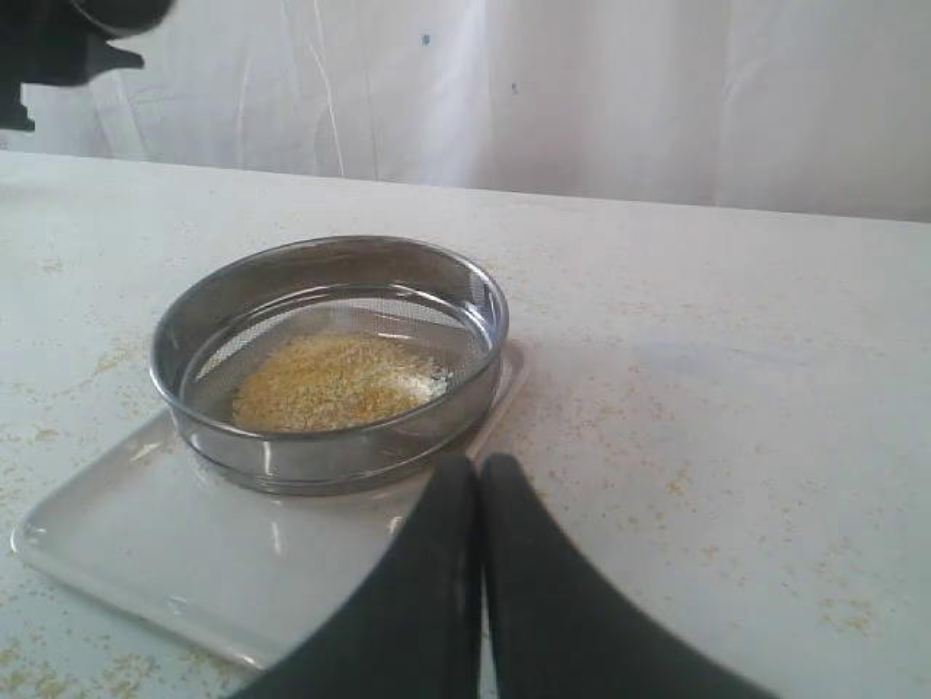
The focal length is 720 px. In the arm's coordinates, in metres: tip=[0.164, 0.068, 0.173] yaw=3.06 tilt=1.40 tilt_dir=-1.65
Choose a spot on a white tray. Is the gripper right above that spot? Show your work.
White tray: at (162, 540)
Going straight down, the gripper lands: below the image
Error right in the image ≈ -0.151 m
Error up in the image ≈ 0.163 m
Image right, in the arm's axes = (cos(yaw), sin(yaw)) = (cos(3.06), sin(3.06)) = (-0.997, 0.082)
Image up, in the arm's axes = (-sin(yaw), cos(yaw)) = (-0.082, -0.997)
Move = error right × image right + error up × image up = -0.151 × (-0.997, 0.082) + 0.163 × (-0.082, -0.997) = (0.137, -0.175) m
Goal = tip + move = (0.164, 0.068) + (0.137, -0.175) = (0.301, -0.107) m
Length of the move = √(0.137² + (-0.175)²) = 0.222 m
Lined up (within 0.02 m)? 0.222 ≥ 0.02, so no
